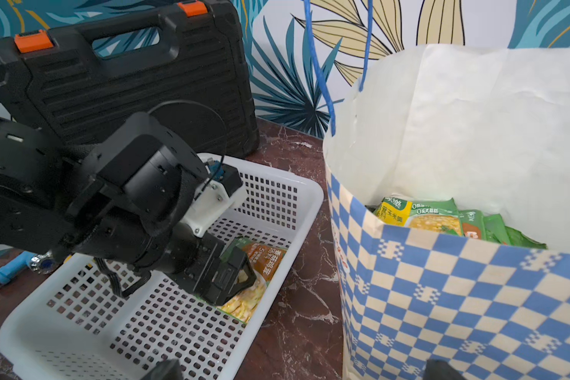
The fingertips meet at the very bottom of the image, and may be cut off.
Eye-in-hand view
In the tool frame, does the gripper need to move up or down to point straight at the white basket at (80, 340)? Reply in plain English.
For pointing at the white basket at (80, 340), the required vertical shift in the end effector's frame is down.
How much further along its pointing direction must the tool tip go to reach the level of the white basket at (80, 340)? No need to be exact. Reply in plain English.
For the fingertips to be even with the white basket at (80, 340), the arm must advance 17 cm.
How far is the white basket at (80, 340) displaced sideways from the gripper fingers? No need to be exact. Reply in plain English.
Relative to the jaws, the side-to-side position of the white basket at (80, 340) is 29 cm to the left.
